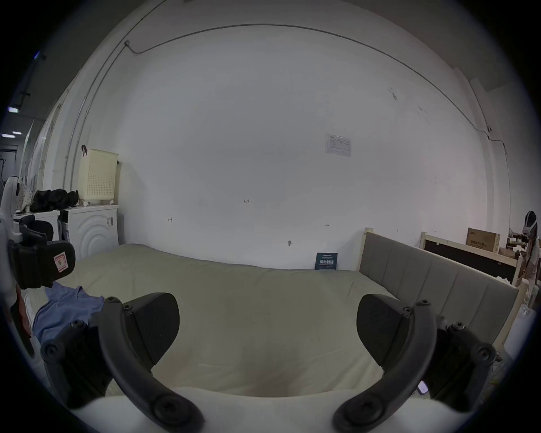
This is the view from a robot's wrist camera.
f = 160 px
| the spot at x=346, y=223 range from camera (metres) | 1.156 |
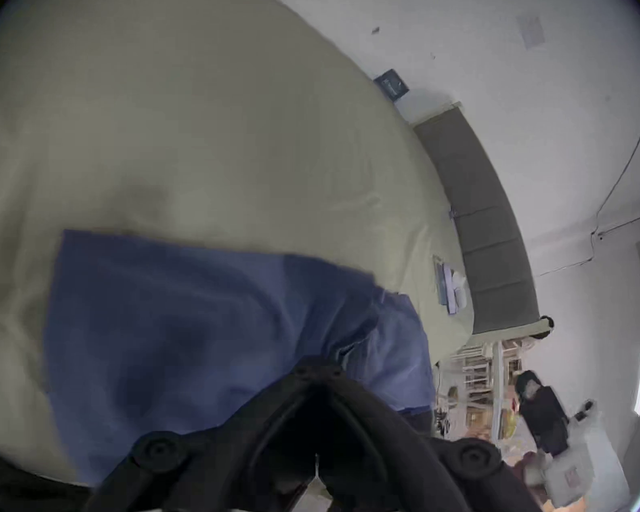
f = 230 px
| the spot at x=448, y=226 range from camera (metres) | 0.786 |
